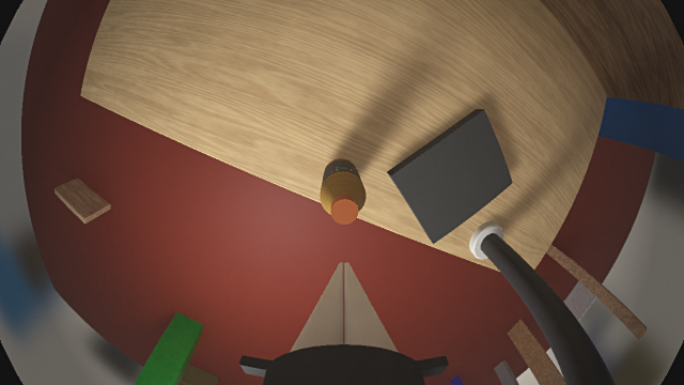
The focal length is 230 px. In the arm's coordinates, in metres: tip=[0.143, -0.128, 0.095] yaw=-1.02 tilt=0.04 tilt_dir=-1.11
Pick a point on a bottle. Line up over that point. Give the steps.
Bottle: pixel (343, 190)
Spot straight below the gripper: (340, 218)
Offset right in the picture ≈ 0.003 m
Offset up in the picture ≈ 0.024 m
Picture right, in the arm's axes = (cos(yaw), sin(yaw)) = (cos(-1.02), sin(-1.02)) = (0.523, -0.852)
Picture up, in the arm's axes = (-sin(yaw), cos(yaw)) = (0.852, 0.523)
Move = offset right × picture right + offset up × picture up = 0.003 × (0.523, -0.852) + 0.024 × (0.852, 0.523) = (0.022, 0.010) m
Goal = tip + move = (0.143, -0.128) + (0.022, 0.010) = (0.165, -0.118) m
Length of the move = √(0.022² + 0.010²) = 0.024 m
Lined up before the move (within 0.02 m)? 0.024 ≥ 0.02, so no
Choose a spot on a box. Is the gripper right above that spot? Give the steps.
Box: pixel (453, 175)
Spot straight below the gripper: (340, 218)
Offset right in the picture ≈ 0.204 m
Offset up in the picture ≈ 0.015 m
Picture right, in the arm's axes = (cos(yaw), sin(yaw)) = (cos(-1.02), sin(-1.02)) = (0.523, -0.852)
Picture up, in the arm's axes = (-sin(yaw), cos(yaw)) = (0.852, 0.523)
Move = offset right × picture right + offset up × picture up = 0.204 × (0.523, -0.852) + 0.015 × (0.852, 0.523) = (0.119, -0.166) m
Goal = tip + move = (0.143, -0.128) + (0.119, -0.166) = (0.262, -0.294) m
Length of the move = √(0.119² + (-0.166)²) = 0.204 m
Lined up (within 0.02 m)? 0.204 ≥ 0.02, so no
